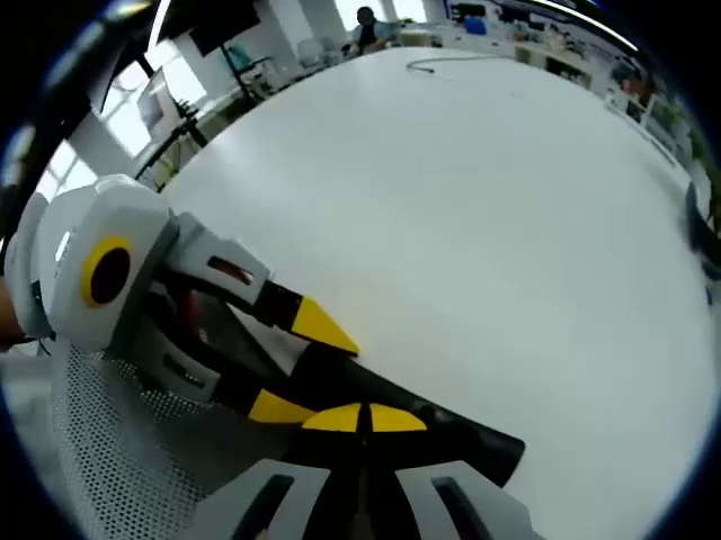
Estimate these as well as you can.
> nearer the camera? the spot at pixel [491, 143] or the spot at pixel [493, 341]
Of the spot at pixel [493, 341] and the spot at pixel [491, 143], the one nearer the lens is the spot at pixel [493, 341].
> When you look at this photo, can you tell me which of the two, the spot at pixel [555, 323] or the spot at pixel [295, 104], is positioned farther away from the camera that took it?
Of the spot at pixel [555, 323] and the spot at pixel [295, 104], the more remote from the camera is the spot at pixel [295, 104].
> What's the distance to the spot at pixel [519, 253] from the camera position?
The spot at pixel [519, 253] sits 6.0 inches from the camera.
> Find the distance between the spot at pixel [275, 108] and the camera.
Seen from the camera, the spot at pixel [275, 108] lies at a depth of 17.8 inches.
